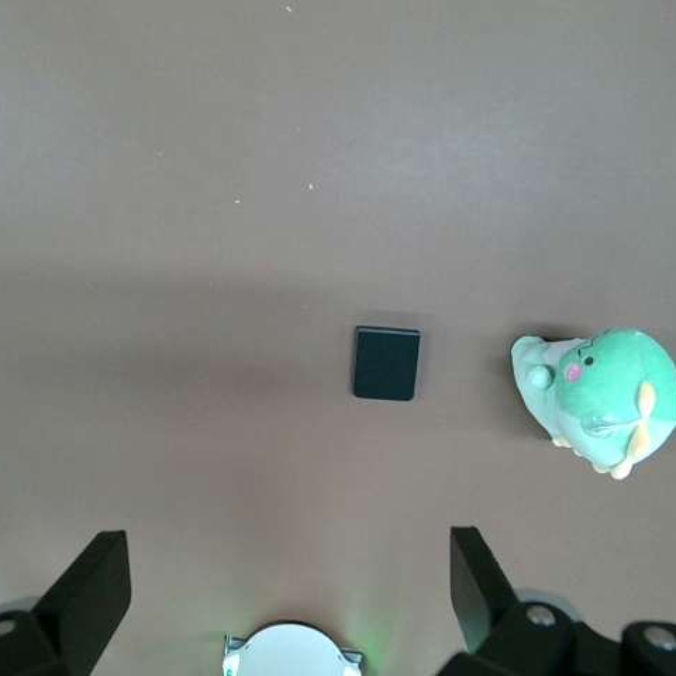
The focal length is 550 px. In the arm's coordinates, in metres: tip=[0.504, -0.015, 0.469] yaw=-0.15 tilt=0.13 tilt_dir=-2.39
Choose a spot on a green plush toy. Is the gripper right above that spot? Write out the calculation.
Green plush toy: at (606, 393)
Where the gripper would land: (344, 304)
Gap right in the image ≈ 0.225 m
Gap up in the image ≈ -0.052 m
Image right, in the arm's axes = (cos(yaw), sin(yaw)) = (cos(-0.15), sin(-0.15)) = (0.989, -0.149)
Image up, in the arm's axes = (-sin(yaw), cos(yaw)) = (0.149, 0.989)
Move = gap right × image right + gap up × image up = 0.225 × (0.989, -0.149) + (-0.052) × (0.149, 0.989) = (0.215, -0.085) m
Target = tip + move = (0.504, -0.015) + (0.215, -0.085) = (0.719, -0.100) m
Distance to move = √(0.215² + (-0.085)²) = 0.231 m
Lined up (within 0.02 m)? 0.231 ≥ 0.02, so no
